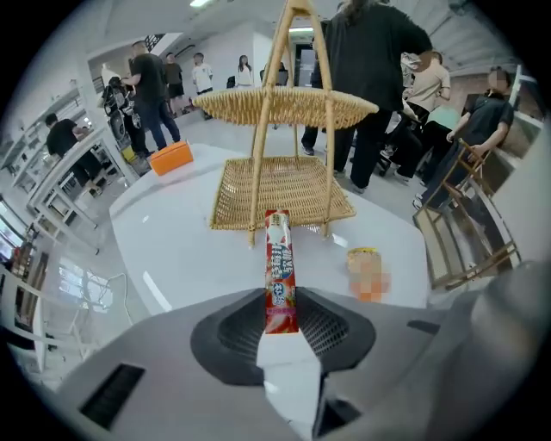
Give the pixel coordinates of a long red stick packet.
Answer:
[280, 274]

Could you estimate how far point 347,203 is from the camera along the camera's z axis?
0.23 meters

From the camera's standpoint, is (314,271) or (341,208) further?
(341,208)

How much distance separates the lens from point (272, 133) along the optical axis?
68.32 inches

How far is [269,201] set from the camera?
0.886ft

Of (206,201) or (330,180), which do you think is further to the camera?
(206,201)

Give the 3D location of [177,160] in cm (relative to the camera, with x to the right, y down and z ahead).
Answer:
(-36.3, -22.8, 37.3)

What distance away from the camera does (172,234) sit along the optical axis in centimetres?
23.9

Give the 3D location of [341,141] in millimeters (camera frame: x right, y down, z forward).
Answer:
(495, -646, 865)

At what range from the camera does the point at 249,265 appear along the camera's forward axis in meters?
0.21

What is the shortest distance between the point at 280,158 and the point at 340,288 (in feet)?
1.06

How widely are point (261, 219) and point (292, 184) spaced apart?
12.5cm

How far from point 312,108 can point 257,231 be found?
0.21m

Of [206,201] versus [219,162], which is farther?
[219,162]

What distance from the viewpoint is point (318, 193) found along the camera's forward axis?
11.20 inches

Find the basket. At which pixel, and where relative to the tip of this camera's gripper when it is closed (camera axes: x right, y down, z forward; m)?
(284, 185), offset (0.007, -0.143, 0.190)

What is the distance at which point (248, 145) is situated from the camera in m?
1.46

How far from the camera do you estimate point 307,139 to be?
50.71 inches

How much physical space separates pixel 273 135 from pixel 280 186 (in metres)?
1.85
